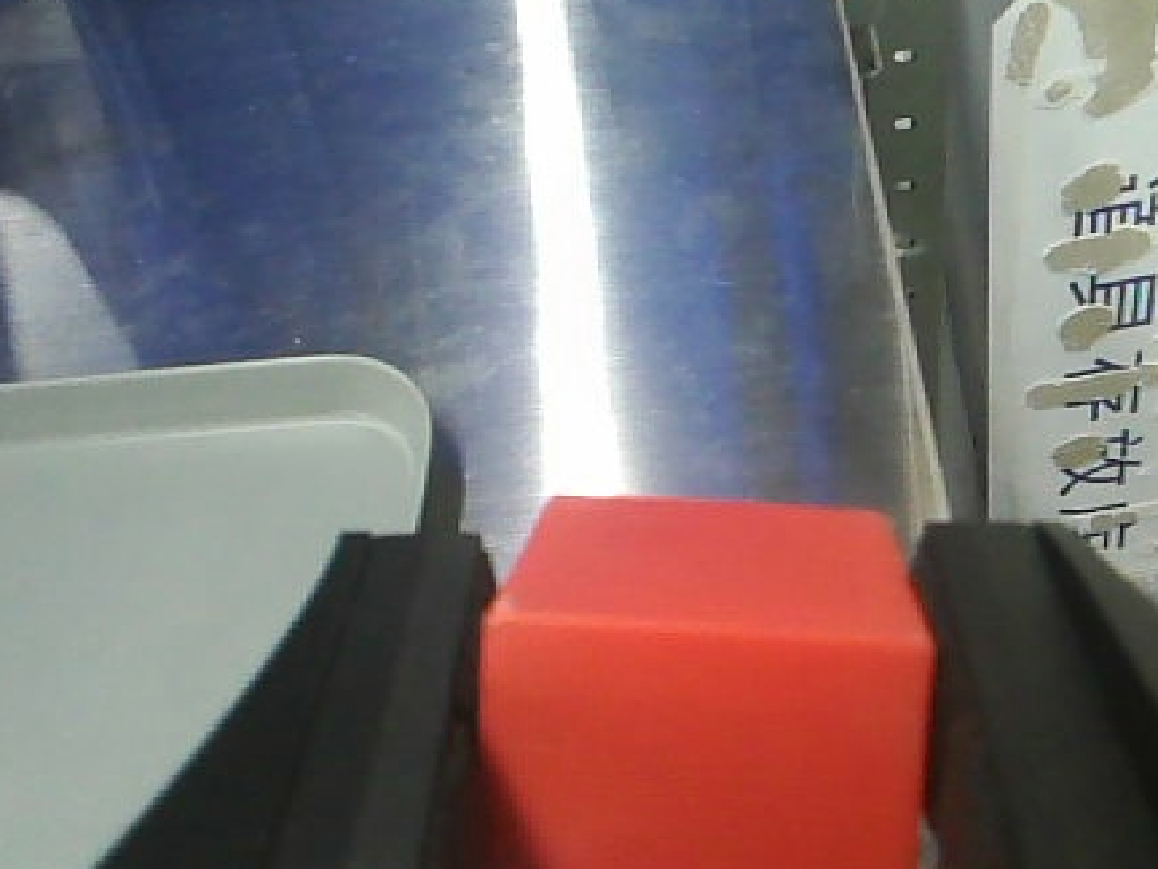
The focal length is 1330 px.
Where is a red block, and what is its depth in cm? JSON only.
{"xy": [709, 671], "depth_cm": 9.5}
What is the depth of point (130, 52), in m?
0.52
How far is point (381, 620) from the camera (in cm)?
9.7
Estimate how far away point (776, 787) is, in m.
0.10
